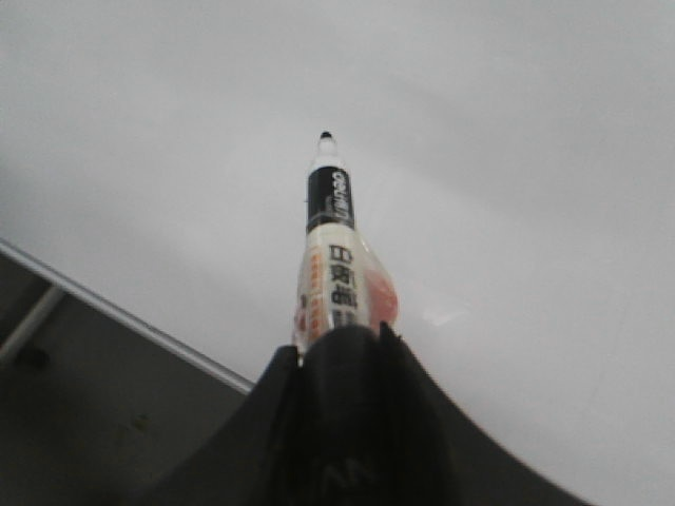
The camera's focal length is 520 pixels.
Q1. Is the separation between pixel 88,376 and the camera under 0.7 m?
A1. no

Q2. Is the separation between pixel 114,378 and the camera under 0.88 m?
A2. no

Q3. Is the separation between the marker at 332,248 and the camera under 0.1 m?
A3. no

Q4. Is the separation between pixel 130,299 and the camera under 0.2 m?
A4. no

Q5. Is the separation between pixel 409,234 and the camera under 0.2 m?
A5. no

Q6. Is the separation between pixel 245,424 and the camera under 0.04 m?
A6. no

